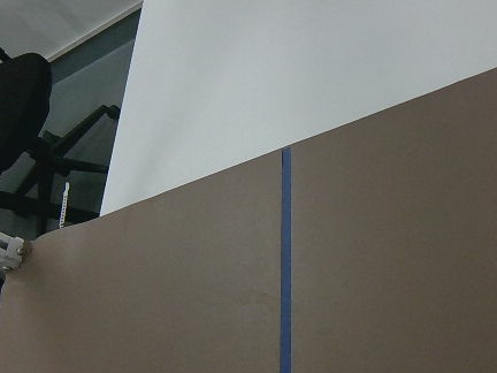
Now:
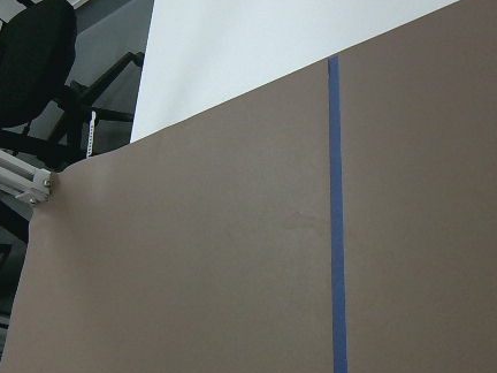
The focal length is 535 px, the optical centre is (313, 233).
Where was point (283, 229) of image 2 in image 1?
[239, 304]
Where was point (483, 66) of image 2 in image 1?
[410, 167]
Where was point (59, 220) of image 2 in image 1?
[30, 287]
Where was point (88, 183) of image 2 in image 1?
[60, 252]
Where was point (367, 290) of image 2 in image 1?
[310, 363]
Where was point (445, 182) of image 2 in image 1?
[377, 268]
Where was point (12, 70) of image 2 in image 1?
out of view
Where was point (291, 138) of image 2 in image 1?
[248, 221]
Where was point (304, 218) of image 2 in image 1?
[257, 294]
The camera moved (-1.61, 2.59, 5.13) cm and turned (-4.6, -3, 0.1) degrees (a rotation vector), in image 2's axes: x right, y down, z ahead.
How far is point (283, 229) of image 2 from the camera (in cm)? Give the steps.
In image 1: (239, 304)
Lens distortion: small
With the camera's turn undone = (239, 304) rotated by (4.6, 3, -0.1) degrees = (268, 260)
Shift in y = 260 - 229 = 31 px
Pixels from centre = 260 - 233 = 27 px
Depth = (focal length · move down - pixels from centre · move ahead) / shift = (535 · 2.59 - 27 · 5.13) / 31 = (1385.65 - 138.51) / 31 = 1247.14 / 31 = 40.2 cm
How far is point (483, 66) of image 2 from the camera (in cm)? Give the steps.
In image 1: (410, 167)
Lens distortion: small
With the camera's turn undone = (410, 167) rotated by (4.6, 3, -0.1) degrees = (441, 122)
Shift in y = 122 - 66 = 56 px
Pixels from centre = 122 - 233 = -111 px
Depth = (focal length · move down - pixels from centre · move ahead) / shift = (535 · 2.59 - (-111) · 5.13) / 56 = (1385.65 - (-569.43)) / 56 = 1955.08 / 56 = 34.9 cm
